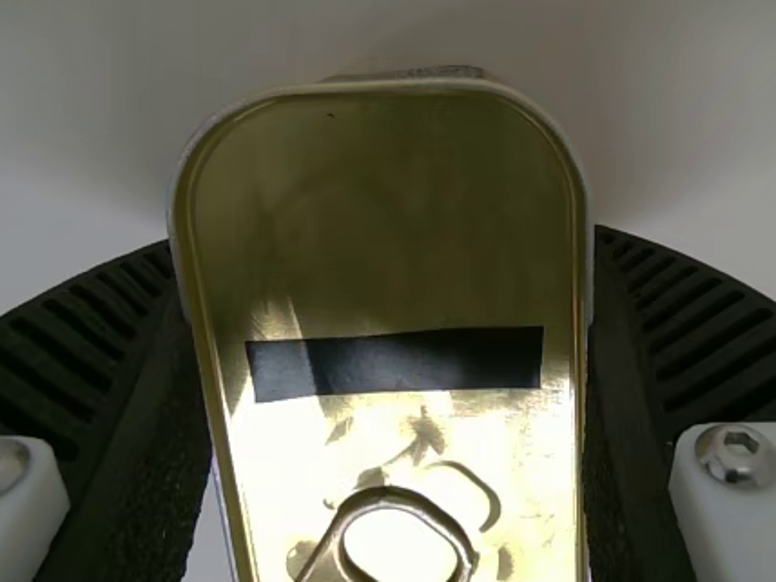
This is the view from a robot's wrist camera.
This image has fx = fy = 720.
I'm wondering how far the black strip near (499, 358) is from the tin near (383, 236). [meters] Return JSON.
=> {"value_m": 0.022}
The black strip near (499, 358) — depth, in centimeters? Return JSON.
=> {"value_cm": 9.5}
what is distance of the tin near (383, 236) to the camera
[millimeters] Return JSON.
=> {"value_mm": 92}
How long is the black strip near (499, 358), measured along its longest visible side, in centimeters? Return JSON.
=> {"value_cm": 3.9}
